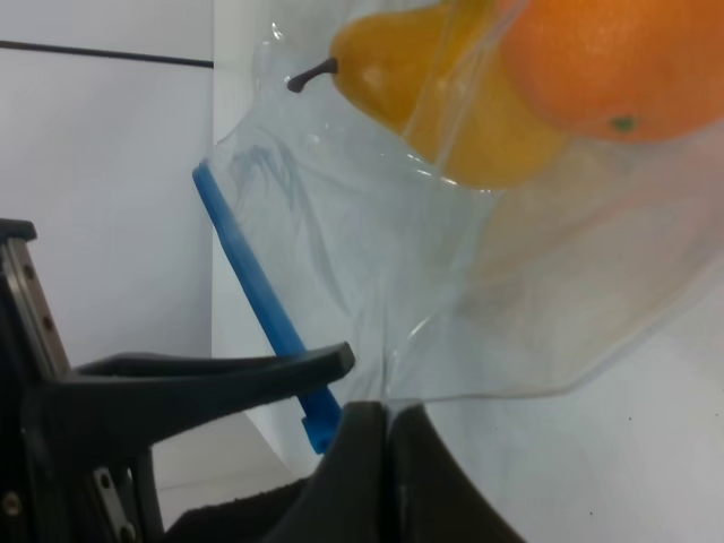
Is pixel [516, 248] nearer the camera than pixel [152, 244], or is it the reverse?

Pixel [516, 248]

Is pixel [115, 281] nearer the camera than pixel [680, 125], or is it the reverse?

Pixel [680, 125]

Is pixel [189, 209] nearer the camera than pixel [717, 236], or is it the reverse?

Pixel [717, 236]

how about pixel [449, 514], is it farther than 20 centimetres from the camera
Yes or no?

No

